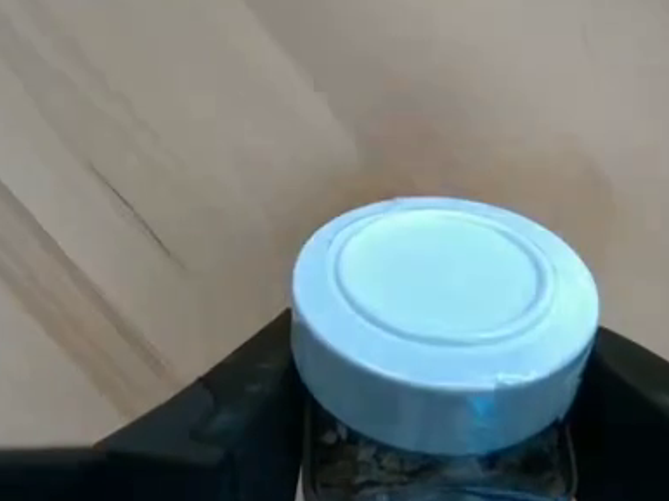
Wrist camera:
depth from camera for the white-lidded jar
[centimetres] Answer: Approximately 8.1 cm.
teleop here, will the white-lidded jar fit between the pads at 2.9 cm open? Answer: no
